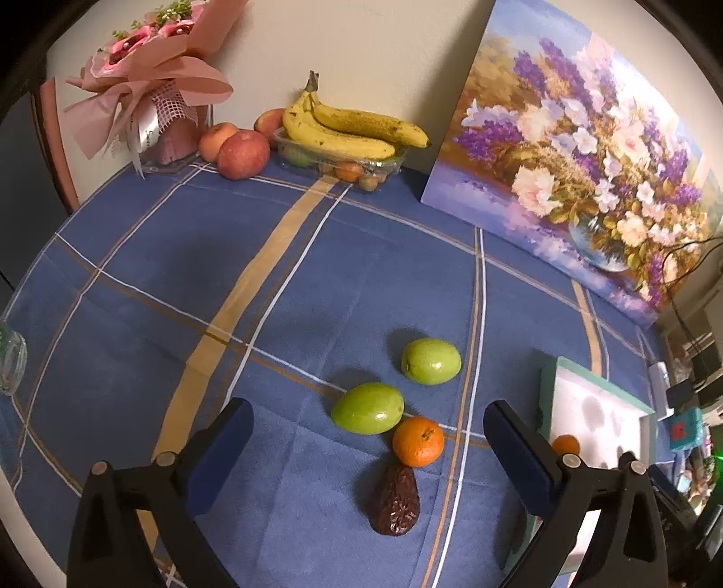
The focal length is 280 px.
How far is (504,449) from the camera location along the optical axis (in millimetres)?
83

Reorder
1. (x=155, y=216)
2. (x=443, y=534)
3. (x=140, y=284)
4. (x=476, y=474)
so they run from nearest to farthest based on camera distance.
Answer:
(x=443, y=534)
(x=476, y=474)
(x=140, y=284)
(x=155, y=216)

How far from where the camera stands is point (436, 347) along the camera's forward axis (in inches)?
8.45

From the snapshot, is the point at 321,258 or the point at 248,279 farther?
the point at 321,258

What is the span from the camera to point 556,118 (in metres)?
0.227

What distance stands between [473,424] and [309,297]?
7.38 inches

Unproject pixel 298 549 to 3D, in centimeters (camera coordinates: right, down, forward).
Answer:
(-4.8, 16.5, 14.3)

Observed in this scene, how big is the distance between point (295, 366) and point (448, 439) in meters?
0.140

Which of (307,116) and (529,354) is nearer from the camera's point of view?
(529,354)

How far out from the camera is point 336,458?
0.186 metres

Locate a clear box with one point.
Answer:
(319, 161)

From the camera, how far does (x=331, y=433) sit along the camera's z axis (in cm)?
19.5

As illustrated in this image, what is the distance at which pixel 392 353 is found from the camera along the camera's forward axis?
23.9cm

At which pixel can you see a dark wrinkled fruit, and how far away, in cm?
(396, 501), 15.4 cm

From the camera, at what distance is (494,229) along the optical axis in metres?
0.367

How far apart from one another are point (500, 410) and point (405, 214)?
0.307 metres

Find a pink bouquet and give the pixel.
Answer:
(154,91)

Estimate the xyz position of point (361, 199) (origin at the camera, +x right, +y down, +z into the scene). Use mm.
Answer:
(-5, -156, 342)

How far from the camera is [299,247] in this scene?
278 mm
